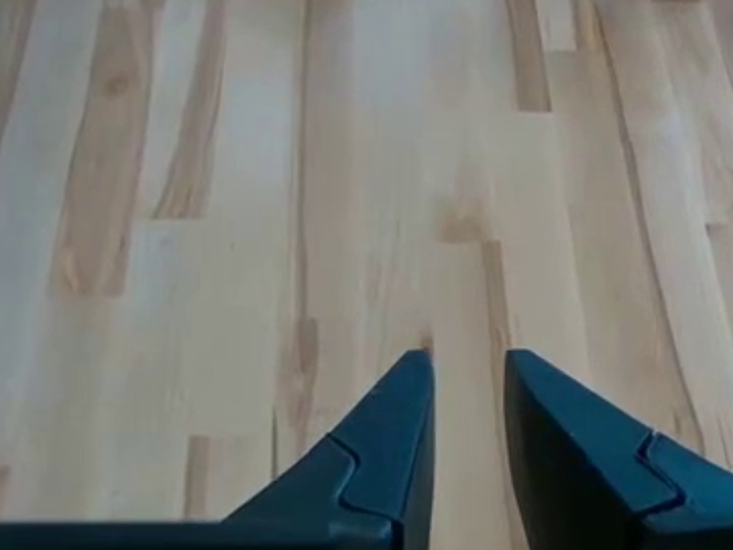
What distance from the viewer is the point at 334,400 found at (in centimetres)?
36.1

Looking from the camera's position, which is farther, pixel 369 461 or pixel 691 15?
pixel 691 15

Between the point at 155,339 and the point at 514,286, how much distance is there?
20.4cm

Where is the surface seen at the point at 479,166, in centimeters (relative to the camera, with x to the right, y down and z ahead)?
(7.2, -6.9, 41.9)

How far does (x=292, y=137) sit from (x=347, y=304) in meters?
0.119

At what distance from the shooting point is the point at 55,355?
37.3cm

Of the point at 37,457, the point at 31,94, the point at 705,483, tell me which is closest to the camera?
the point at 705,483

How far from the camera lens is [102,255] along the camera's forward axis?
0.396 m

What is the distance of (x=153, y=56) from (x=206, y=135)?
75 mm

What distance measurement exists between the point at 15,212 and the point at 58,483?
6.41 inches

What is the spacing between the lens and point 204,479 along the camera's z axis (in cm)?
34.6

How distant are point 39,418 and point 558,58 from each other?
1.281 feet

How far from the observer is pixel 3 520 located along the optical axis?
33.9cm

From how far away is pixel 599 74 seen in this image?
0.448 metres

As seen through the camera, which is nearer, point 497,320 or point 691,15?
point 497,320

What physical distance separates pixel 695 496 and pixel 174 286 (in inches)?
14.04

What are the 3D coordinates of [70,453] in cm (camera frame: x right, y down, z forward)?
(-15.1, 9.1, 35.2)

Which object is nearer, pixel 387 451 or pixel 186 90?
pixel 387 451

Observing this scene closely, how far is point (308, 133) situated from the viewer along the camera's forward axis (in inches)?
16.89

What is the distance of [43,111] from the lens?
1.432ft

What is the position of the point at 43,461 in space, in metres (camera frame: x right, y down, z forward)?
(-0.164, 0.095, 0.351)

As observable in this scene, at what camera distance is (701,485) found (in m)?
0.062

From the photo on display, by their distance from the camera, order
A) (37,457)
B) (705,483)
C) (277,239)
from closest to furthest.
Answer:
1. (705,483)
2. (37,457)
3. (277,239)
